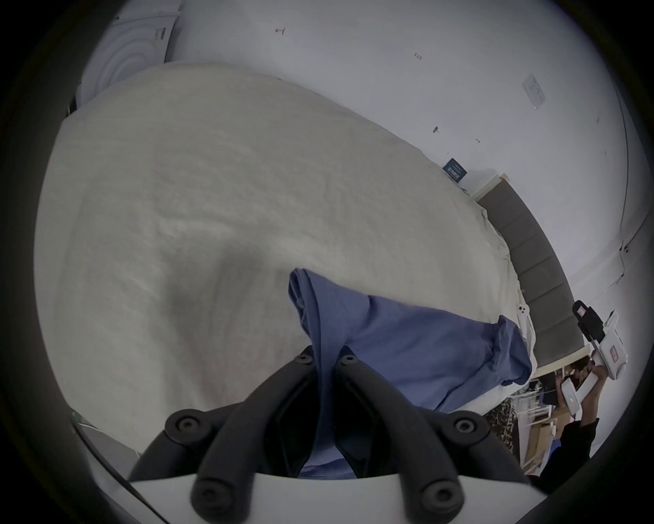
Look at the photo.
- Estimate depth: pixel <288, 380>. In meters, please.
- about 0.072 meters
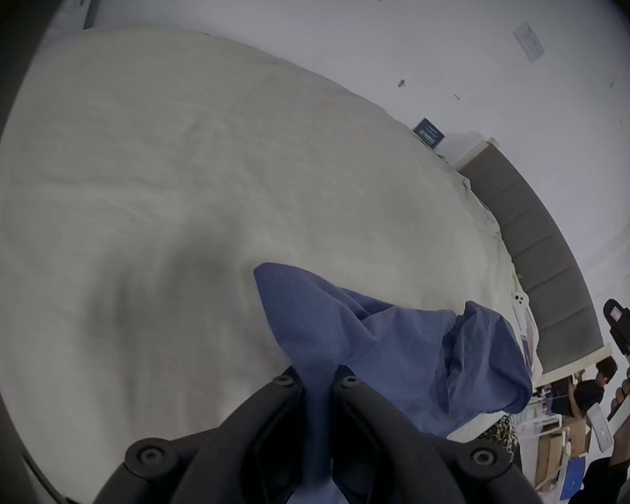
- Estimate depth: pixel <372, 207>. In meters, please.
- about 0.310 meters
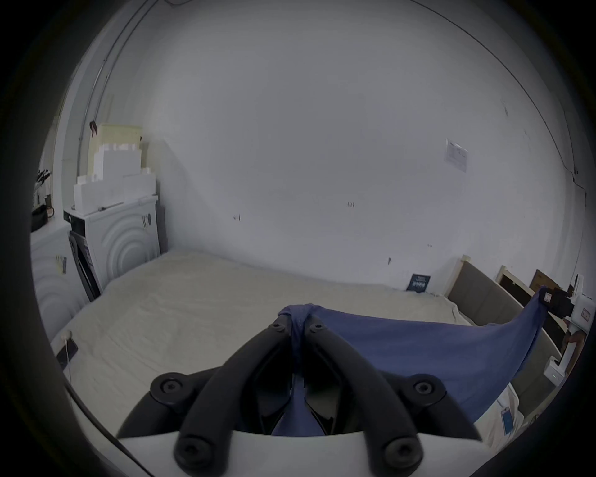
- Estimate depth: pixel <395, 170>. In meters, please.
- about 0.843 meters
